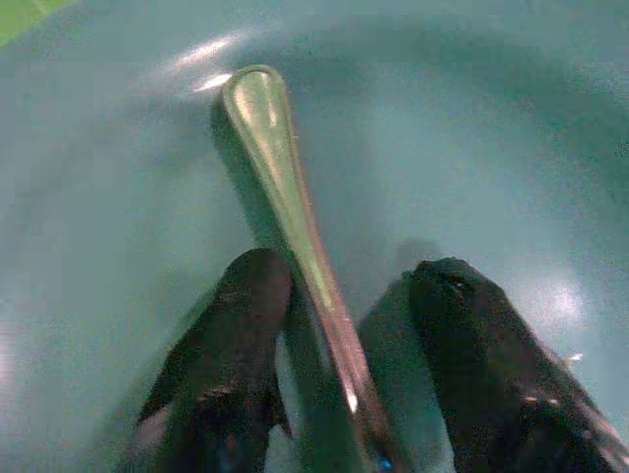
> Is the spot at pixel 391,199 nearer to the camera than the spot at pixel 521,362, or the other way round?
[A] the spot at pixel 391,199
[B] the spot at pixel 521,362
[B]
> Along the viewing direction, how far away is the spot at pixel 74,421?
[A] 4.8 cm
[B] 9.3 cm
[B]
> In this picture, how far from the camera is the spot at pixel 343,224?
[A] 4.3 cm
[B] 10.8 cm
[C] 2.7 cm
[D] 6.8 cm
[B]
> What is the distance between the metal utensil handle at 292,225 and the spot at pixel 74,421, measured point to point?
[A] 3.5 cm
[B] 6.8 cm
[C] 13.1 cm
[B]
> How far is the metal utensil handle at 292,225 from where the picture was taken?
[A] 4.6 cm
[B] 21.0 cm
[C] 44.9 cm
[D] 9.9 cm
[D]
